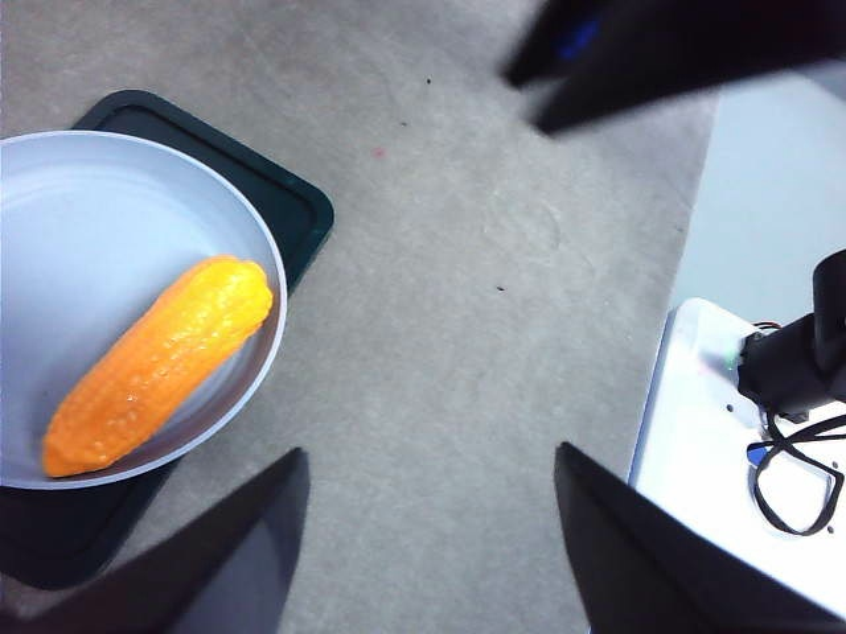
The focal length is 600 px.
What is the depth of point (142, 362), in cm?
29.3
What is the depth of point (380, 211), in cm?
42.8
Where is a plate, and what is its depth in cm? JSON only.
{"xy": [79, 225], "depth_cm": 35.1}
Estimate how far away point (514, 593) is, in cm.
34.8
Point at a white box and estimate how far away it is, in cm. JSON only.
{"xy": [740, 451], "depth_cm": 43.3}
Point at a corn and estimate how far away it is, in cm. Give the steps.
Position in the image: (160, 363)
Endpoints: (120, 337), (183, 400)
Apparent size = sqrt((183 - 120)**2 + (400 - 337)**2) = 89 px
Real size ~ 4.4 cm
Depth = focal length * real size / apparent size = 600 * 4.4 / 89 = 29.7 cm
